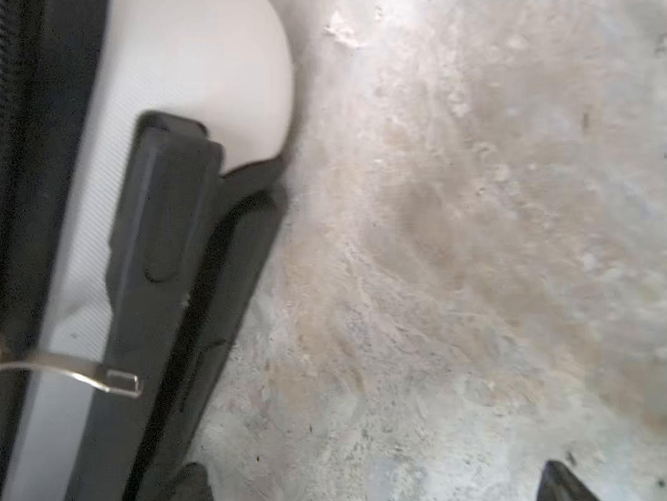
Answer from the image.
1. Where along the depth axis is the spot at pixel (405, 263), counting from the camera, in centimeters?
around 15.1 cm
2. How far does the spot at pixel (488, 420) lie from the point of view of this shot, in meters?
around 0.129 m
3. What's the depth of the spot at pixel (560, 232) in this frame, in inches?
around 4.5 in
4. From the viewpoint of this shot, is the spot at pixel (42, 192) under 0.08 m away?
no
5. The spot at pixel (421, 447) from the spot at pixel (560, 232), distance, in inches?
around 3.2 in
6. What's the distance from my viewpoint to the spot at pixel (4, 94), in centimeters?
around 9.2 cm
